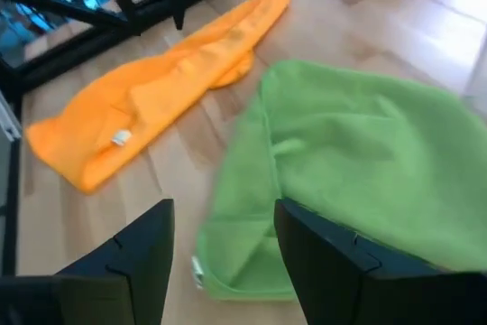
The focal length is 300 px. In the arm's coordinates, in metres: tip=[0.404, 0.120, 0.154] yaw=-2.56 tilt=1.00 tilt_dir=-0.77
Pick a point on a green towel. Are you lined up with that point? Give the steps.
Green towel: at (366, 144)
Where the gripper would land if it went straight down: (282, 292)
Gap right in the image ≈ 0.099 m
Gap up in the image ≈ 0.127 m
Image right, in the arm's axes = (cos(yaw), sin(yaw)) = (cos(-2.56), sin(-2.56)) = (-0.836, -0.549)
Image up, in the arm's axes = (-sin(yaw), cos(yaw)) = (0.549, -0.836)
Move = gap right × image right + gap up × image up = 0.099 × (-0.836, -0.549) + 0.127 × (0.549, -0.836) = (-0.013, -0.161) m
Target = tip + move = (0.404, 0.120) + (-0.013, -0.161) = (0.391, -0.041) m
Distance to move = √((-0.013)² + (-0.161)²) = 0.162 m
Lined up (within 0.02 m)? 0.162 ≥ 0.02, so no
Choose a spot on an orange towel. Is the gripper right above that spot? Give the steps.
Orange towel: at (136, 99)
Where the gripper would land if it went straight down: (282, 292)
Gap right in the image ≈ -0.158 m
Gap up in the image ≈ 0.252 m
Image right, in the arm's axes = (cos(yaw), sin(yaw)) = (cos(-2.56), sin(-2.56)) = (-0.836, -0.549)
Image up, in the arm's axes = (-sin(yaw), cos(yaw)) = (0.549, -0.836)
Move = gap right × image right + gap up × image up = -0.158 × (-0.836, -0.549) + 0.252 × (0.549, -0.836) = (0.270, -0.124) m
Target = tip + move = (0.404, 0.120) + (0.270, -0.124) = (0.674, -0.004) m
Distance to move = √(0.270² + (-0.124)²) = 0.297 m
Lined up (within 0.02 m)? 0.297 ≥ 0.02, so no
